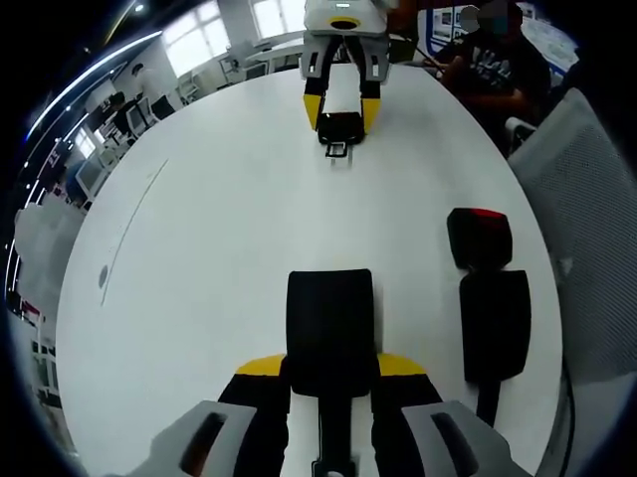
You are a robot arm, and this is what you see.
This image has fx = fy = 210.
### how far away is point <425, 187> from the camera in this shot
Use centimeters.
17.8 cm

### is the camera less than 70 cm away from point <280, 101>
yes

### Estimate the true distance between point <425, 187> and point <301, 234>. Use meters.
0.124 m

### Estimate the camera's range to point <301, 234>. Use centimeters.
17.3 cm

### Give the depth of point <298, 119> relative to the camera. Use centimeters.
26.6 cm

